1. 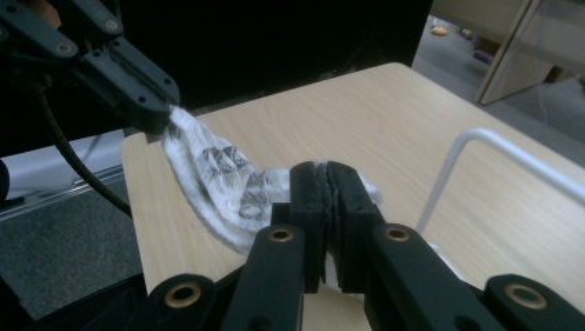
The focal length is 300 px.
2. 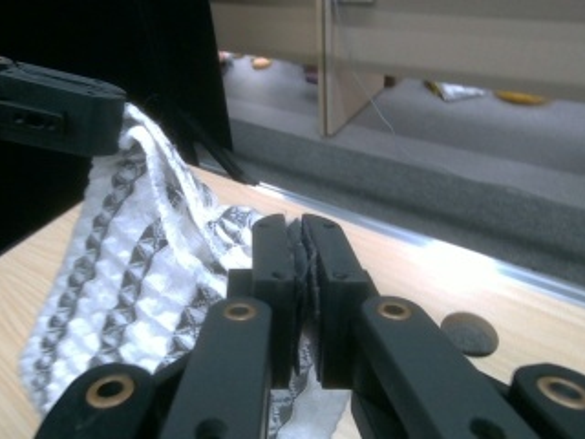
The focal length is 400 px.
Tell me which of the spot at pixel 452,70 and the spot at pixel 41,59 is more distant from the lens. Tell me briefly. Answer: The spot at pixel 452,70 is the more distant one.
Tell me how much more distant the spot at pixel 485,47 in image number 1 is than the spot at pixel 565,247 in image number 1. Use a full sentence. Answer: The spot at pixel 485,47 in image number 1 is 166.6 centimetres farther back.
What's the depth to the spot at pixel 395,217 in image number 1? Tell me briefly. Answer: About 37.5 centimetres.
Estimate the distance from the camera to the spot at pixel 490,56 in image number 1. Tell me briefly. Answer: That's 193.6 centimetres.
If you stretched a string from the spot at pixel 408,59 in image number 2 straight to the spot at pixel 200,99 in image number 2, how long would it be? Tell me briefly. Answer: About 76.7 centimetres.
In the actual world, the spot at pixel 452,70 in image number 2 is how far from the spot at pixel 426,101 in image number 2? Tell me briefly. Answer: ~58.9 centimetres
